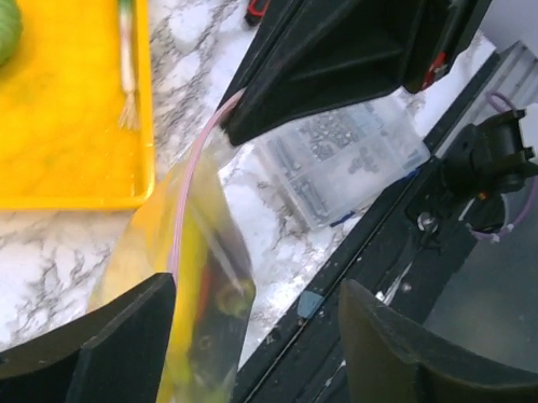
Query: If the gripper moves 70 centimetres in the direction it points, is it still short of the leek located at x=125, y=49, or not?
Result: no
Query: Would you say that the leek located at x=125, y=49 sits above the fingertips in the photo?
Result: Yes.
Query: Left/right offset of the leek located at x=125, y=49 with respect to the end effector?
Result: Should be 160 millimetres left.
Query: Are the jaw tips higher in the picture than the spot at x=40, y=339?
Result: Yes.
